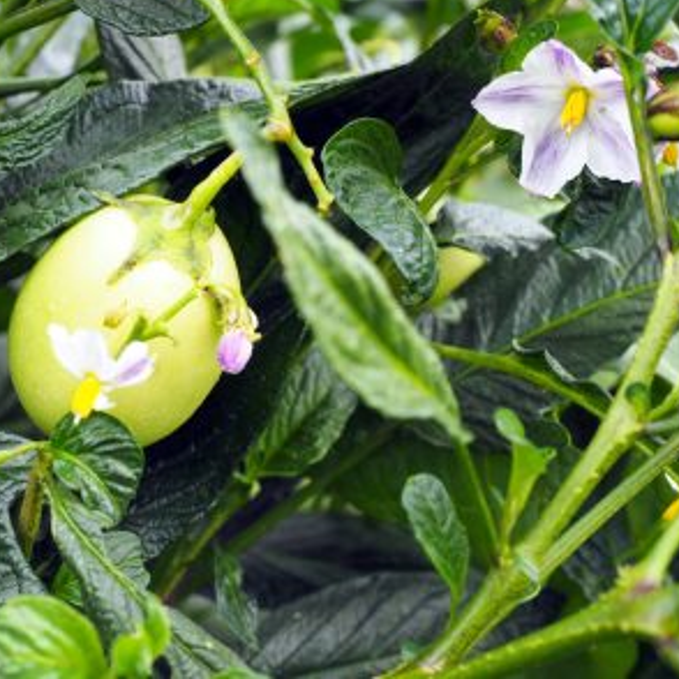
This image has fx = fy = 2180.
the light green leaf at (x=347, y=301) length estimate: 7.8 centimeters
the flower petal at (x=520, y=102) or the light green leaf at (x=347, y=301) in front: the light green leaf
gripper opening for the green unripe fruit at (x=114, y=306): 6.4 centimeters
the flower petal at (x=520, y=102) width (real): 1.5 centimeters
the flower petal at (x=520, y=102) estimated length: 2.4 centimeters
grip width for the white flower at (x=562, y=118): 4.4 centimeters
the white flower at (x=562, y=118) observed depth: 55.3 centimeters
